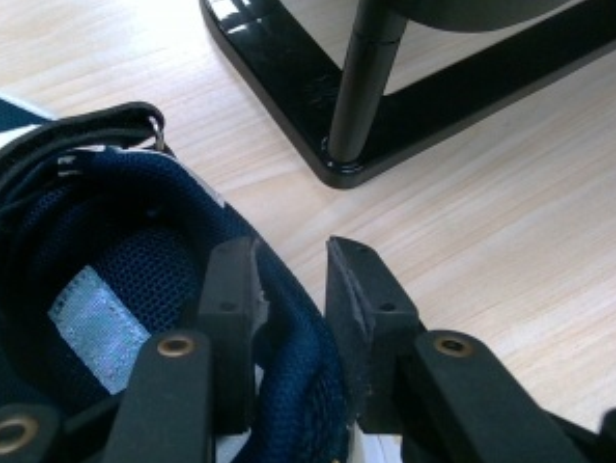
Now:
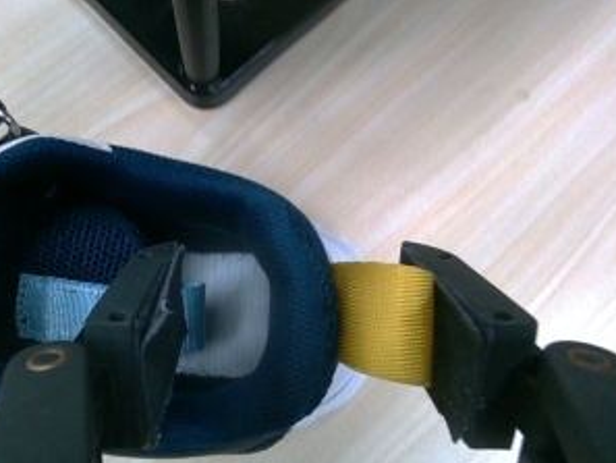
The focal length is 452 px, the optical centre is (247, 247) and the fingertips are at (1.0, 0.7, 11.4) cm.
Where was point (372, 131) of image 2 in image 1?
[503, 240]
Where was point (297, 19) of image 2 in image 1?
[441, 124]
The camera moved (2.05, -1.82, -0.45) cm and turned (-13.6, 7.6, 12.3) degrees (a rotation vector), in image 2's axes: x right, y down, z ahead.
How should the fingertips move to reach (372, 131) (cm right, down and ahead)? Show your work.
Match in image 1: (503, 240)
Lens distortion: small
Corrected for the turn = (503, 240) rotated by (13.6, -7.6, -12.3) degrees = (420, 87)
Parallax in x = 420 - 372 = 48 px
Pixels from centre = 420 - 247 = 173 px
Depth = (focal length × move right - pixels from centre × move ahead) / parallax = (452 × 2.05 - 173 × (-0.45)) / 48 = (926.6 - (-77.85)) / 48 = 1004.45 / 48 = 20.9 cm
Right of the camera = (x - centre x) × depth / focal length = (372 - 247) × 20.9 / 452 = 5.8 cm
Down from the camera = (y - centre y) × depth / focal length = (131 - 247) × 20.9 / 452 = -5.4 cm
From the fingertips = (right, down, depth) - fingertips = (5.8, -5.4, 20.9) - (1.0, 0.7, 11.4) = (4.8, -6.1, 9.5) cm
Would the fingertips close on that exact spot? no
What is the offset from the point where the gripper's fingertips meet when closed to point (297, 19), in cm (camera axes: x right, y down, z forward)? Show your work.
Match in image 1: (441, 124)
Lens distortion: small
Corrected for the turn = (441, 124) rotated by (13.6, -7.6, -12.3) degrees = (347, -29)
Parallax in x = 347 - 297 = 50 px
Pixels from centre = 347 - 247 = 100 px
Depth = (focal length × move right - pixels from centre × move ahead) / parallax = (452 × 2.05 - 100 × (-0.45)) / 50 = (926.6 - (-45)) / 50 = 971.6 / 50 = 19.4 cm
Right of the camera = (x - centre x) × depth / focal length = (297 - 247) × 19.4 / 452 = 2.1 cm
Down from the camera = (y - centre y) × depth / focal length = (19 - 247) × 19.4 / 452 = -9.8 cm
From the fingertips = (right, down, depth) - fingertips = (2.1, -9.8, 19.4) - (1.0, 0.7, 11.4) = (1.1, -10.5, 8.0) cm
Would the fingertips close on that exact spot? no
